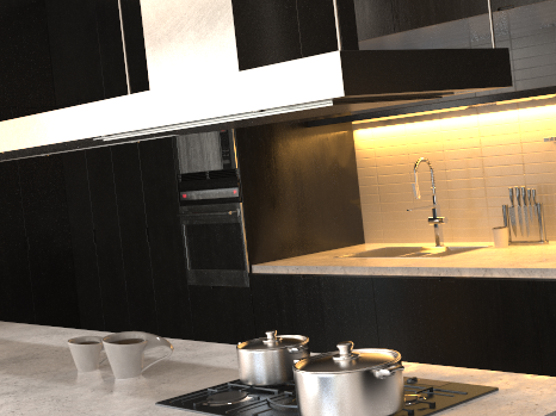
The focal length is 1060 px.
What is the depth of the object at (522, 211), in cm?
608.4
